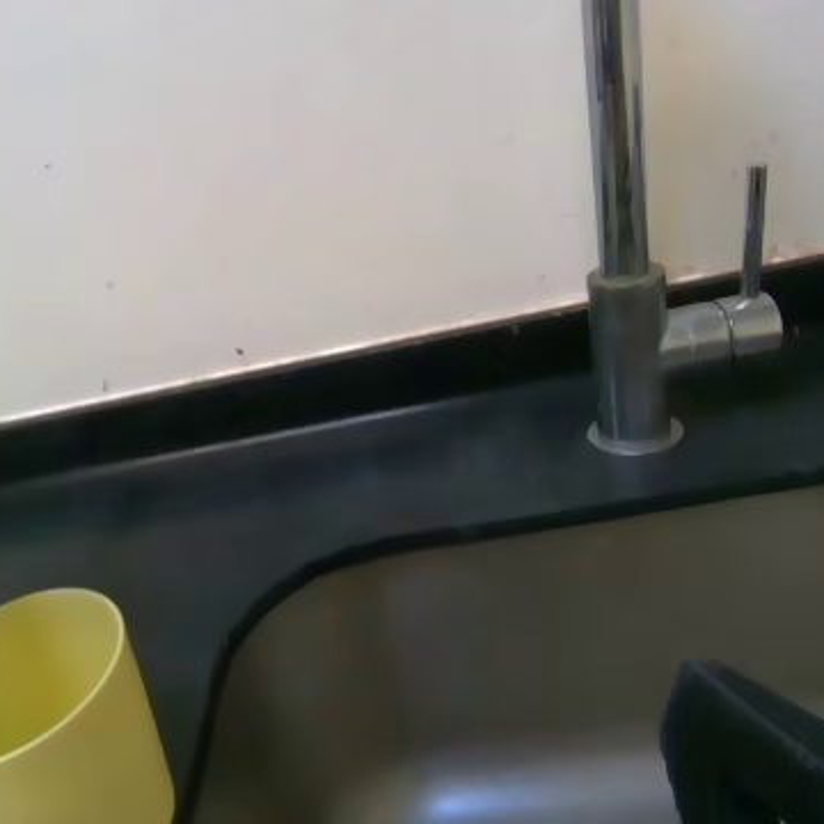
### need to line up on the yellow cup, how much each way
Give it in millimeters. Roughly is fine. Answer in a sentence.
Centering the claw on the yellow cup means moving it 70 mm left and 97 mm down.

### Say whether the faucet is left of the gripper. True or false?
false

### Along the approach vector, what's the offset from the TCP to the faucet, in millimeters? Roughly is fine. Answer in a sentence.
Ignoring sideways offset, the faucet is ahead of the fingertips along the gripper's axis by 274 mm.

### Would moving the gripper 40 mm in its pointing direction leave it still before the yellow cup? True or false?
true

